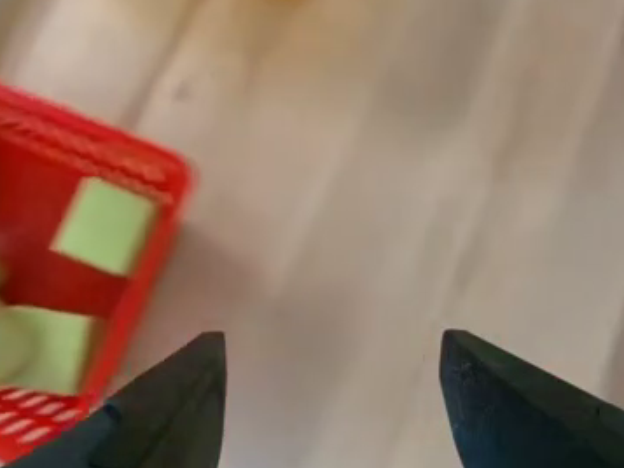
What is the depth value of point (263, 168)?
249 mm
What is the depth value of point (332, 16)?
263 mm
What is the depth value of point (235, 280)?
240 mm
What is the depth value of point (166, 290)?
238 mm
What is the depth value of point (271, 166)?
249 mm
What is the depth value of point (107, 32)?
259 mm
